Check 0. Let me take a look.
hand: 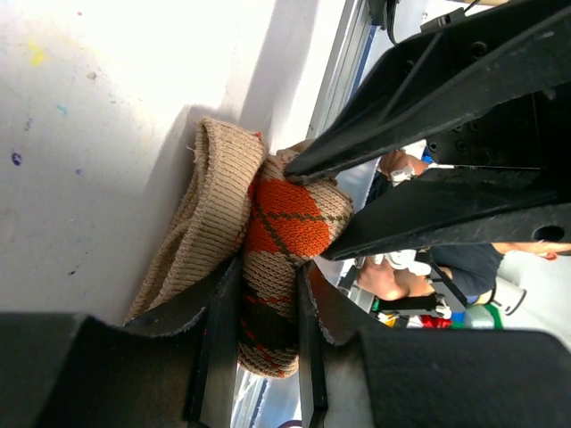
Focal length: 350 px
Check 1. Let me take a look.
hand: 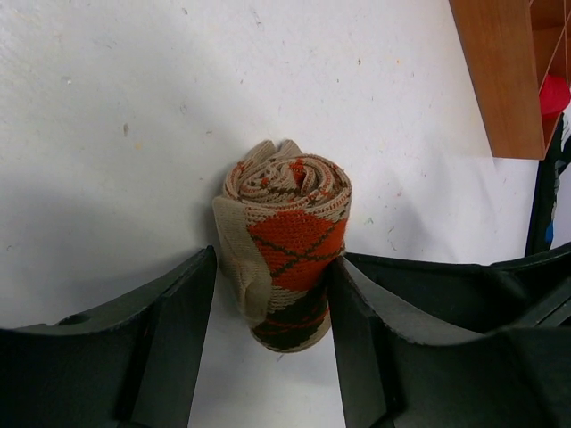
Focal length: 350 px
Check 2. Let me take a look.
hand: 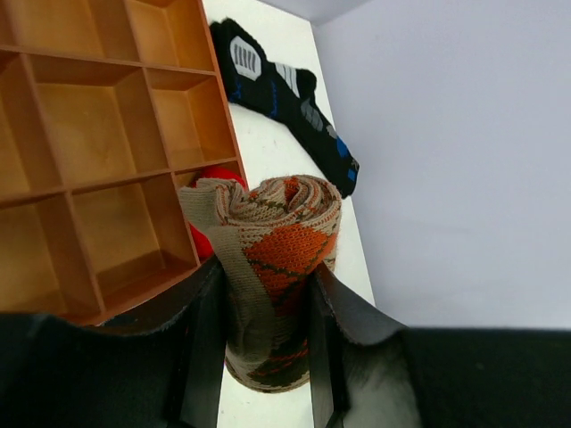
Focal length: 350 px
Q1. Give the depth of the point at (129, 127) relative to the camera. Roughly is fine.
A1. Looks like 0.29 m.

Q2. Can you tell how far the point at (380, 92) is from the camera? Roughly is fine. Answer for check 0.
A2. Maybe 0.14 m.

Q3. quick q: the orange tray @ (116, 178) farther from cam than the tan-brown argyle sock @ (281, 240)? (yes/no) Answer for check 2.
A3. Yes.

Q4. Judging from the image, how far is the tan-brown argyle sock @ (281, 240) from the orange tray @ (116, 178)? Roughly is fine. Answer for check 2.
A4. The distance is about 0.19 m.

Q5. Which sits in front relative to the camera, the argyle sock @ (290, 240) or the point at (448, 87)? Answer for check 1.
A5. The nearer one is the argyle sock @ (290, 240).

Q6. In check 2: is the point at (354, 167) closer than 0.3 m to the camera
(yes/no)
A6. No.

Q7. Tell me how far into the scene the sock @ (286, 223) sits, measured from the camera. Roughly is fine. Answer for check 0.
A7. Somewhere near 0.12 m.

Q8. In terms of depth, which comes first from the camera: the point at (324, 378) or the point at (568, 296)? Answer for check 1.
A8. The point at (568, 296), it seems.

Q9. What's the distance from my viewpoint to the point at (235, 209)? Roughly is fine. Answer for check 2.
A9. About 0.12 m from the camera.

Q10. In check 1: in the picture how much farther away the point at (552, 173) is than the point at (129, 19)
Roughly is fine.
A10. by 0.43 m

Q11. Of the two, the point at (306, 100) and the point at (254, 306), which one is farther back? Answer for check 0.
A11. the point at (306, 100)

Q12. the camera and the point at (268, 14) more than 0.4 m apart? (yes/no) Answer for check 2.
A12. Yes.

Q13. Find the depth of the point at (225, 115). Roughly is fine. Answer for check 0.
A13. Maybe 0.12 m.

